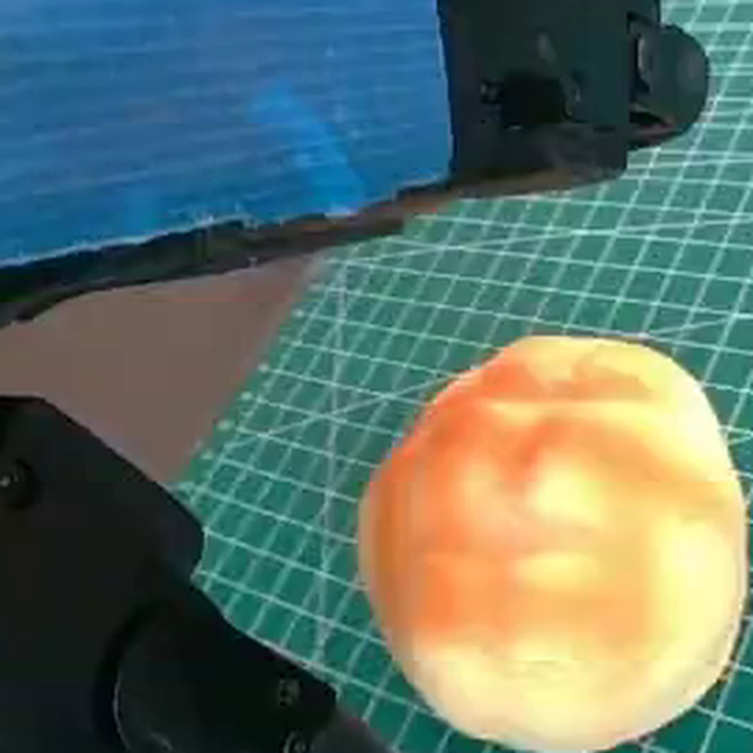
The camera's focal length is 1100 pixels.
> check: width of the round bun at <552, 544> < 17 centimetres? Format: JSON
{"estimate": true}
